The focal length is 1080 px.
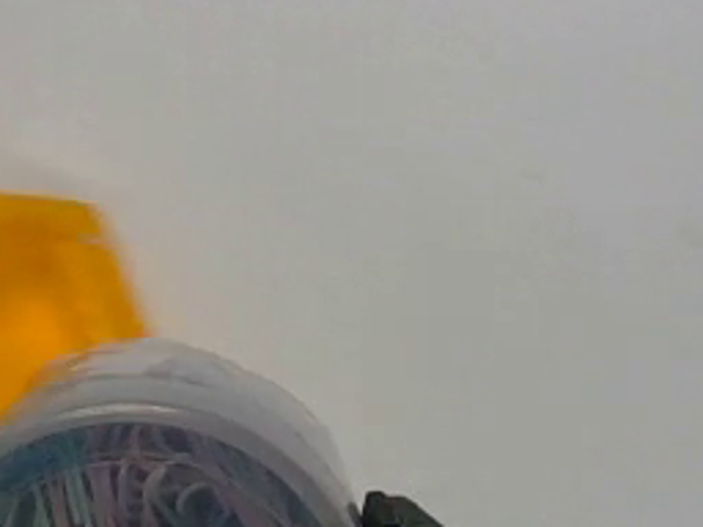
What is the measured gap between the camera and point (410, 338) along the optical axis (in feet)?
1.533

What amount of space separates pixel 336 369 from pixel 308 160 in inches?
3.66

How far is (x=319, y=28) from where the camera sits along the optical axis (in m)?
0.501

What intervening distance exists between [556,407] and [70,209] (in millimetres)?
223

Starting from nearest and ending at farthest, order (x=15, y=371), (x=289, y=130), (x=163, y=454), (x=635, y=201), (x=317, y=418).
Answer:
1. (x=163, y=454)
2. (x=15, y=371)
3. (x=317, y=418)
4. (x=289, y=130)
5. (x=635, y=201)

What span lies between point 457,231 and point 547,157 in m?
0.059

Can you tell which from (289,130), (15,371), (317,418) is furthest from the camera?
(289,130)

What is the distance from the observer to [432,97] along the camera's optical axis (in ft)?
1.661

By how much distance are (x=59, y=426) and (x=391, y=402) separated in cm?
33.8

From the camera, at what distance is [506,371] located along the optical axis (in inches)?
18.72

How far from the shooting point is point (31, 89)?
0.453m

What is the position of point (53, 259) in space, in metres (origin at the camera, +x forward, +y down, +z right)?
(0.393, -0.002, -0.110)

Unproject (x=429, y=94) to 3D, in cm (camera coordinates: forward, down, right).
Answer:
(50.6, -7.4, 3.3)

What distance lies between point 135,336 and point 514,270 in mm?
178

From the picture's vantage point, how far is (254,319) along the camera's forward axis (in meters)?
0.450

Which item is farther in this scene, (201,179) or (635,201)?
(635,201)

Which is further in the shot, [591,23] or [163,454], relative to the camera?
[591,23]

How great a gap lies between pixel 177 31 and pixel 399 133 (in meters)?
0.108

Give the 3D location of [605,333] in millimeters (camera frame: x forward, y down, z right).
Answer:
(495, 32, 110)

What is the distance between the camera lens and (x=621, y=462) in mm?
478

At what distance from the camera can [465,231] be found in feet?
1.609

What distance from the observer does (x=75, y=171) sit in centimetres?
44.7
